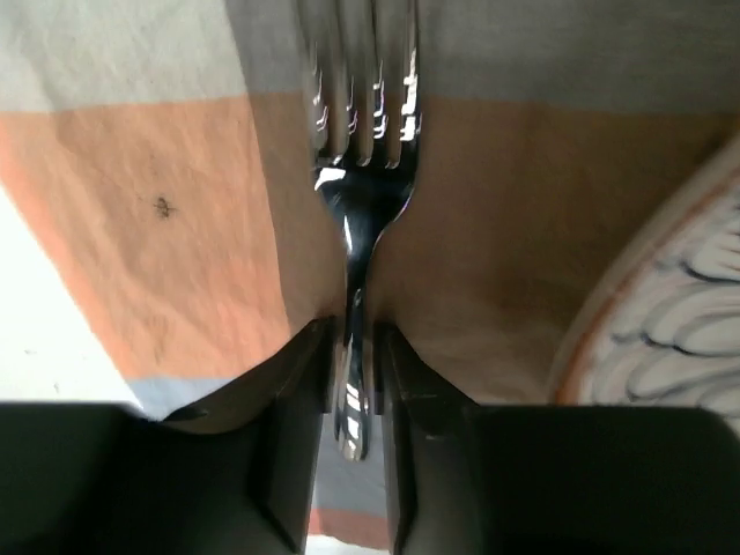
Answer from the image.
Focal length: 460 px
depth at the silver metal fork near 361,197 (inches): 4.3
sideways move to the patterned round plate near 682,312 (inches; count right as positive): 3.3
